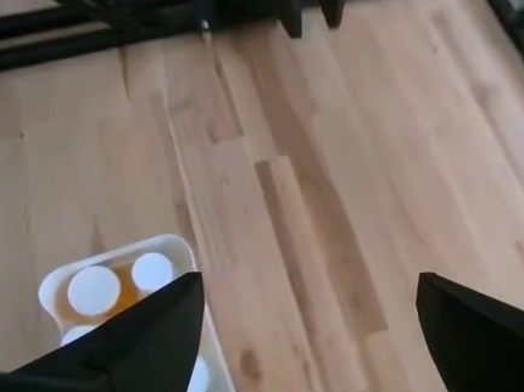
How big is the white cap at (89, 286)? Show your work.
Physical size ≈ 4.5 cm
Opposite edges: (76, 273), (110, 307)
Apparent size = √((110 − 76)² + (307 − 273)²) = 48 px
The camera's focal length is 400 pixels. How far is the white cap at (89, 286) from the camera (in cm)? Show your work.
Depth = focal length × physical size ÷ apparent size = 400 × 4.5 ÷ 48 = 37.5 cm
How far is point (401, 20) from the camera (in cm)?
57.1
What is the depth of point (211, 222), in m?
0.458
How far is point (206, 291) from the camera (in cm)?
43.0
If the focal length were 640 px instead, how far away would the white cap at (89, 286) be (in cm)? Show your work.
Depth = focal length × physical size ÷ apparent size = 640 × 4.5 ÷ 48 = 60.0 cm
